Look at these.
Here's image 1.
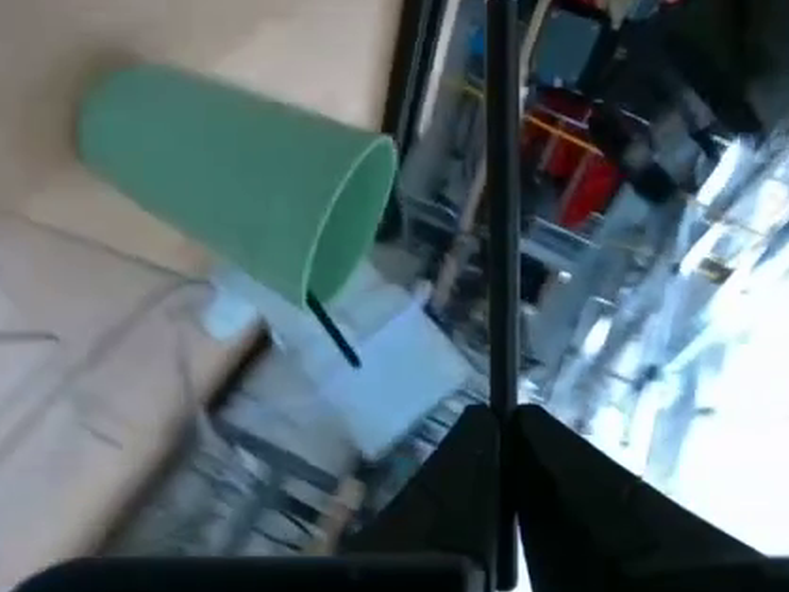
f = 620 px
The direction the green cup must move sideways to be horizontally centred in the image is right.
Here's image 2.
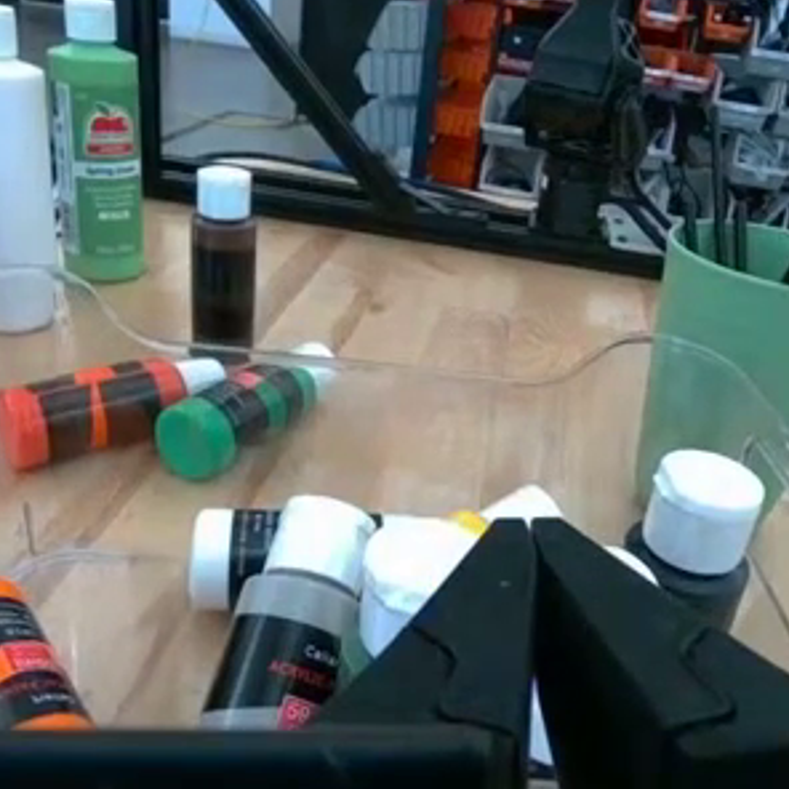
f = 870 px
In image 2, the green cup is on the right.
